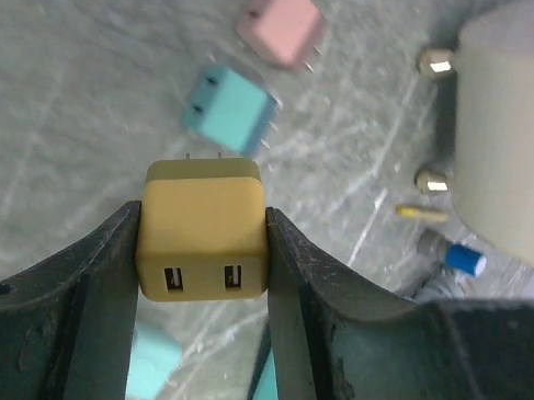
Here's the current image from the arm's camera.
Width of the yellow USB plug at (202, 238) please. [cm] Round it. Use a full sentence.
In reality, the yellow USB plug at (202, 238) is 4 cm wide.
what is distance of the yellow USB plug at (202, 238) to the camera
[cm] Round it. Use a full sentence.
The estimated depth of the yellow USB plug at (202, 238) from the camera is 12 cm.
